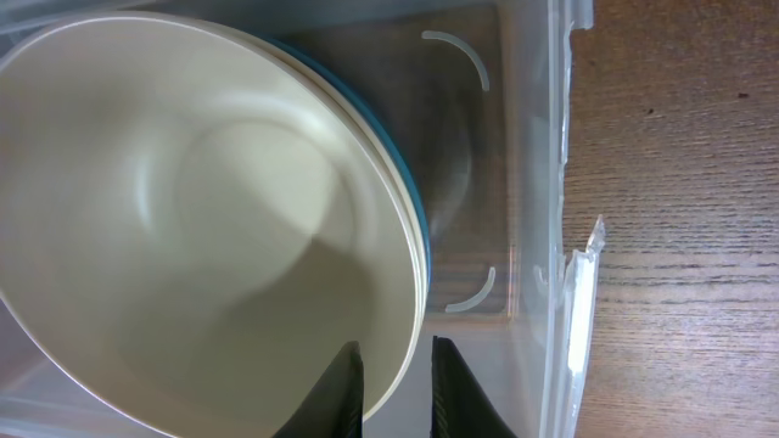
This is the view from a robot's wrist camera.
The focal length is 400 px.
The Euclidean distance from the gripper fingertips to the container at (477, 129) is 12.8 cm.
